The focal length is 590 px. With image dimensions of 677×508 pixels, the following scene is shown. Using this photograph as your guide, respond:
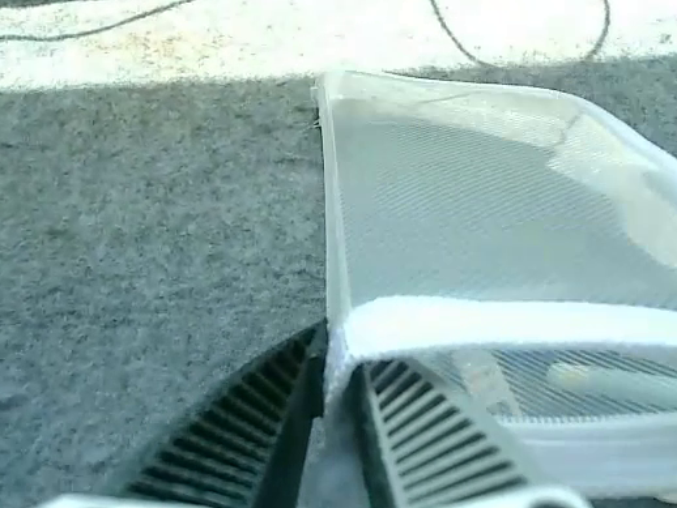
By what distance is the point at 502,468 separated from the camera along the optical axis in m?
0.086

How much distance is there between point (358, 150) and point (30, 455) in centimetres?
18.1

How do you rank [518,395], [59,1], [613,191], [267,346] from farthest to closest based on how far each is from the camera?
[59,1], [613,191], [267,346], [518,395]

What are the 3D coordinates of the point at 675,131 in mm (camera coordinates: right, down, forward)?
(166, -61, 286)

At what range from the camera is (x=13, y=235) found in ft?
0.863

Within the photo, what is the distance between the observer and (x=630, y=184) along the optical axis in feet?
0.880

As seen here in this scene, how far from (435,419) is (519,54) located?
256mm

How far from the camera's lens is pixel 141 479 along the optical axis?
0.085 metres

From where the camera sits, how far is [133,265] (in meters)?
0.258

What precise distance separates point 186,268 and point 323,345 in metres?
0.142

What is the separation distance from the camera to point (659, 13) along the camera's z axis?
1.036 ft

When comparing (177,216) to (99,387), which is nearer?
(99,387)

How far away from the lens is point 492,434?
0.093m

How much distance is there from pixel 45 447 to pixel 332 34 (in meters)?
0.232

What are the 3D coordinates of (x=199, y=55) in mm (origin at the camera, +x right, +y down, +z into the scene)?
(-71, -101, 303)

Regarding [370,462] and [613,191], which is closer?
[370,462]

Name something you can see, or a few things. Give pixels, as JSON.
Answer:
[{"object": "mesh", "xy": [631, 384]}]

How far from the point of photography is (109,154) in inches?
10.99
